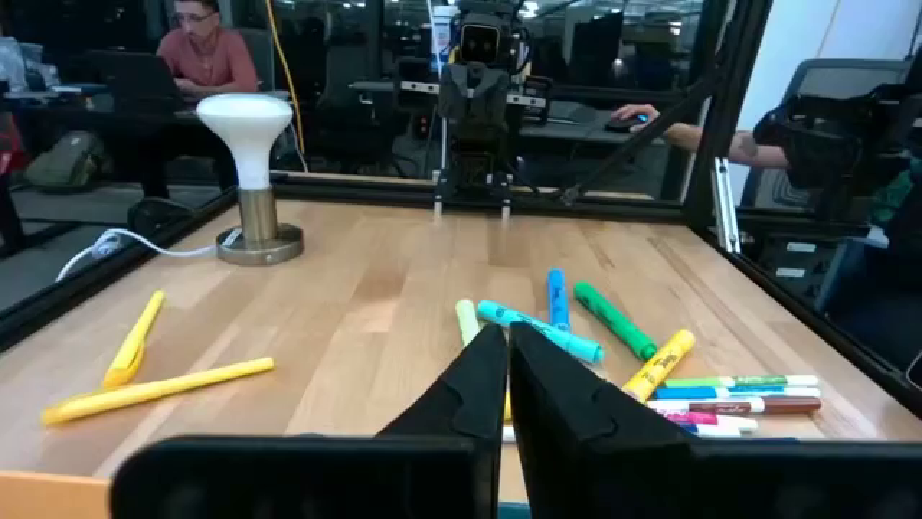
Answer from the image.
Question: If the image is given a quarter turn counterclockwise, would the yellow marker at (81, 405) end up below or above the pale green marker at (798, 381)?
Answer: below

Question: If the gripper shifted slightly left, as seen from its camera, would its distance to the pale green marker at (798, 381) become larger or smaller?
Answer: larger

